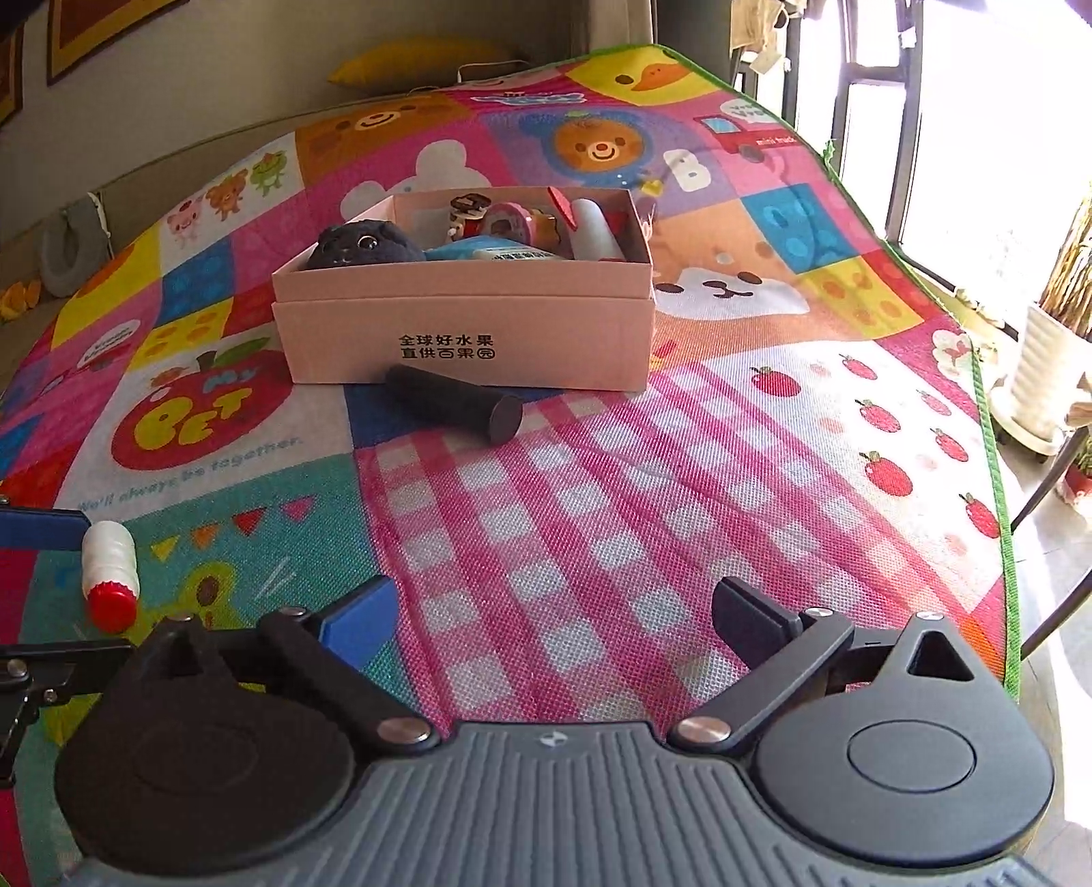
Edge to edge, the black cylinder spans 2 cm.
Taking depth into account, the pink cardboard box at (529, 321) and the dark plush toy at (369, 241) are 10 cm apart.
